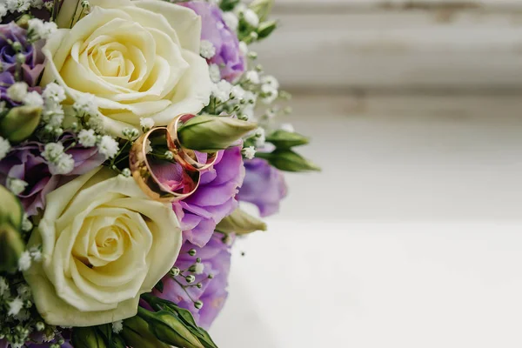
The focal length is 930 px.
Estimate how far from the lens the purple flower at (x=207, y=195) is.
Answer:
About 283 millimeters.
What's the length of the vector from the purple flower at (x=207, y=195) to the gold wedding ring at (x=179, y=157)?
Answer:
Estimated: 20 millimeters.
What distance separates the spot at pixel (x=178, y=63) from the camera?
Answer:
It's roughly 285 millimeters from the lens.
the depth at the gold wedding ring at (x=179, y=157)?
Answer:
269 millimeters, roughly.
